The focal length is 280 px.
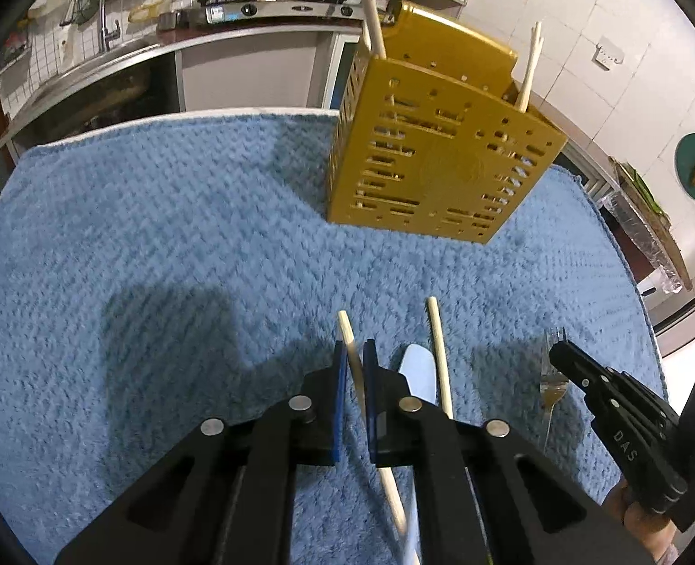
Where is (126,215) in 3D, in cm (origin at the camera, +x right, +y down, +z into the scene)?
(-18.0, -5.4, 17.2)

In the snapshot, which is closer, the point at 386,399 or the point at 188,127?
the point at 386,399

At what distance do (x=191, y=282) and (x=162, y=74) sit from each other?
0.886m

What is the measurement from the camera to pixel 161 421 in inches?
4.59

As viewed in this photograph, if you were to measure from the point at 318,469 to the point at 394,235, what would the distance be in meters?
0.173

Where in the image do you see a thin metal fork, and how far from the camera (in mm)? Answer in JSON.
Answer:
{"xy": [552, 387], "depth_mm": 163}

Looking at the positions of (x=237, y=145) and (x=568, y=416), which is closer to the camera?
(x=568, y=416)

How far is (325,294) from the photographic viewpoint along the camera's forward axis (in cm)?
17.9

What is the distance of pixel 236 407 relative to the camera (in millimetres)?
133

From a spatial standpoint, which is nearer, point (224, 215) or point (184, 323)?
point (184, 323)

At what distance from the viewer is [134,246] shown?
163 mm

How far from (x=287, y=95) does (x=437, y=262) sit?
3.600ft

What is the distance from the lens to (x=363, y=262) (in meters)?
0.197

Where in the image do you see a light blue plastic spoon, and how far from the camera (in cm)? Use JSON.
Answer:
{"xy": [418, 373], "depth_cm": 15.8}

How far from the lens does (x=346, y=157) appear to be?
16.0cm

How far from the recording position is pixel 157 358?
13.3cm

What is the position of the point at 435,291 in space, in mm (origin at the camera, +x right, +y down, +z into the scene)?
(64, 6, 199)

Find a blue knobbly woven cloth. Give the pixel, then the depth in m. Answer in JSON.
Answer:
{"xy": [171, 217], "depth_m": 0.181}

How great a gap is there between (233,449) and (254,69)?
109.3 centimetres

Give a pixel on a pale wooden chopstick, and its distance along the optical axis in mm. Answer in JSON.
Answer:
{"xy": [346, 327], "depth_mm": 163}

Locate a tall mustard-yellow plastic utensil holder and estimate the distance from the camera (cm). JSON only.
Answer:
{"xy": [437, 171], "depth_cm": 17.0}

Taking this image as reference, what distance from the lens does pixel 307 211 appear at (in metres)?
0.211
